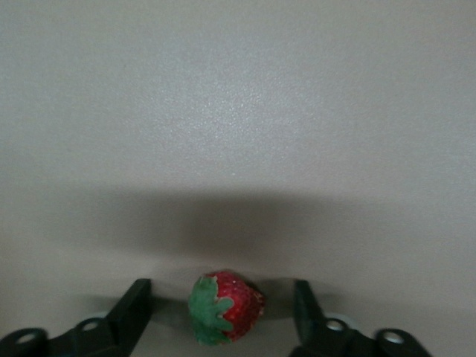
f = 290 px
what depth is the red strawberry at [225, 306] at
A rough figure will do. Reply in plain English.
The camera depth at the red strawberry at [225, 306] is 5 in.
Exceeds 1.8 in in width: the red strawberry at [225, 306]?
no
